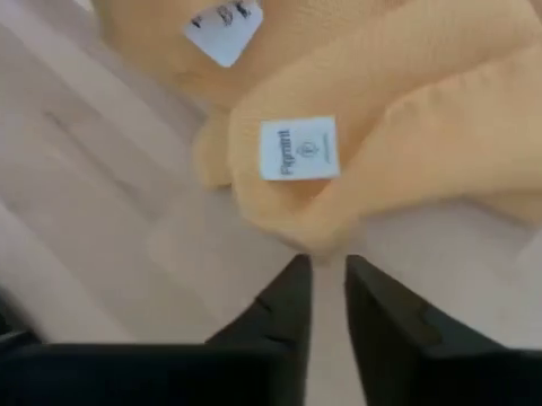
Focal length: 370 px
Should the TCP slide left or right to align with the cloth at [466, 106]?
right
How far up or down in the gripper frame must the TCP shift to be aligned with the cloth at [466, 106]? Answer in millimetres. Roughly is fine. Leave out the unit. Count down as positive.
-40
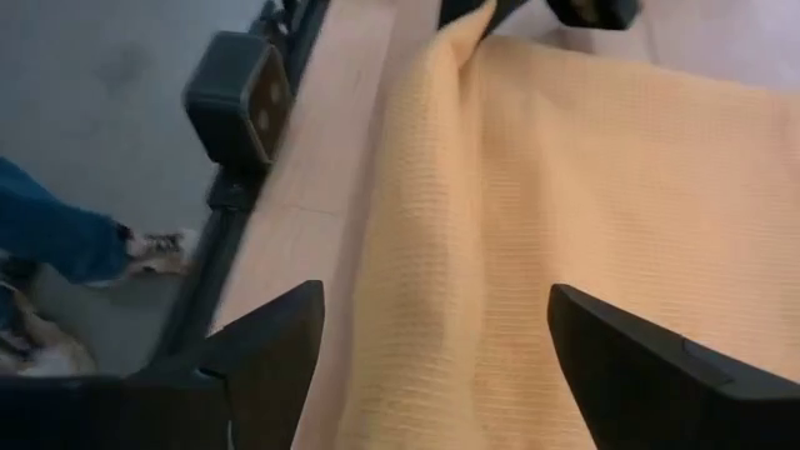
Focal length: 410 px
Should the TCP slide left or right to align with the cloth at [590, 173]?
right
How far up or down in the gripper frame must the TCP shift to be aligned with the cloth at [590, 173]? Answer in millimetres. Roughly is fine. Leave out the unit. Use signs: + is down.
-3
